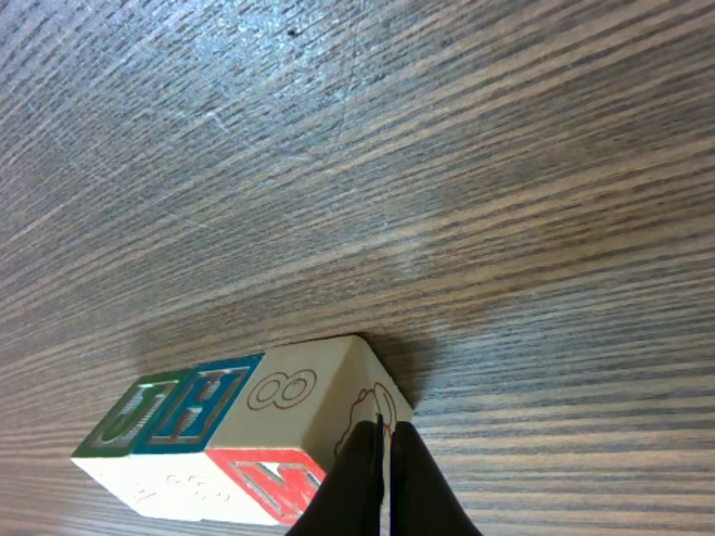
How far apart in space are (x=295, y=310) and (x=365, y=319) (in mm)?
17

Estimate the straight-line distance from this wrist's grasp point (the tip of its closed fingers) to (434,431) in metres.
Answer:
0.035

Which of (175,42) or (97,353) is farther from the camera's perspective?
(97,353)

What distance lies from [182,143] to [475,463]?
4.20 inches

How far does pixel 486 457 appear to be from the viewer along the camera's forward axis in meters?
0.125

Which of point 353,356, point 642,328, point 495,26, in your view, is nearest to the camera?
point 495,26

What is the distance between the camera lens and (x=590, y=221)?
0.076 m

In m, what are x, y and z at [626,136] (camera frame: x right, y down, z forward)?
(0.038, -0.019, 0.066)

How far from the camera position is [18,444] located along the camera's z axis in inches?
9.82

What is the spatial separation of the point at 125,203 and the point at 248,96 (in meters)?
0.046

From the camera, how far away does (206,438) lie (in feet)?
0.360

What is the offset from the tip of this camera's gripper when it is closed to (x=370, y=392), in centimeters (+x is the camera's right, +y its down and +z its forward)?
(-0.2, -0.7, 1.4)

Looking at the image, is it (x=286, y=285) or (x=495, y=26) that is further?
(x=286, y=285)

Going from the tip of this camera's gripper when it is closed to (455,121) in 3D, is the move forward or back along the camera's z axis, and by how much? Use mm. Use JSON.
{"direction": "back", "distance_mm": 21}

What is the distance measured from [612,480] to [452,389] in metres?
0.046

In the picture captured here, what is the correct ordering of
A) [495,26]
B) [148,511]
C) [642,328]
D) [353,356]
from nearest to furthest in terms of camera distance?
1. [495,26]
2. [642,328]
3. [353,356]
4. [148,511]

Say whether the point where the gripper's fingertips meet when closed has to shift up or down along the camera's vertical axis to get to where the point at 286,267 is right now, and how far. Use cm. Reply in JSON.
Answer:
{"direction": "up", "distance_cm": 3.5}

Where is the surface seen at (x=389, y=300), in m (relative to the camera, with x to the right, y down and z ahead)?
(0.007, 0.007, 0.102)

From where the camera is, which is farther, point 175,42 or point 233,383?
point 233,383

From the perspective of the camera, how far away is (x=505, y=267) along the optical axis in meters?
0.087

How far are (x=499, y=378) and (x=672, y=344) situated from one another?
0.035 meters

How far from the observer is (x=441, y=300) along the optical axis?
0.097 metres

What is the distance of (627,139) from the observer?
66 mm

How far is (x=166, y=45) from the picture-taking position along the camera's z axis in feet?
0.273

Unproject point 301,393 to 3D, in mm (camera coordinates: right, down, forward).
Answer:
(-12, 27, 103)

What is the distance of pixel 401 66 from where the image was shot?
2.83 inches
